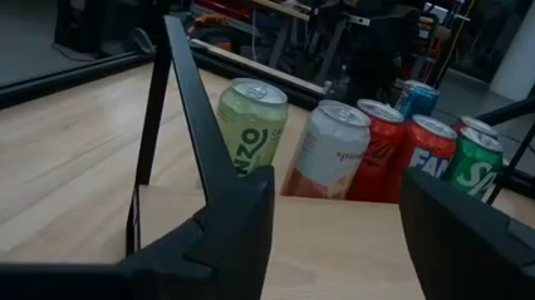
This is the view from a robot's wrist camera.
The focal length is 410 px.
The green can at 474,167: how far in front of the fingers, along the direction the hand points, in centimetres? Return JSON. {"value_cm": 30.9}
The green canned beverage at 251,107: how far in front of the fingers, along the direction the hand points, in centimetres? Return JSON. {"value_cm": 24.4}
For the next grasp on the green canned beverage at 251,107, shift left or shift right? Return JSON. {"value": "left"}
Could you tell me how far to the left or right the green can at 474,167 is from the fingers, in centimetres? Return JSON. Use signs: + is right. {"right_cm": 18.0}
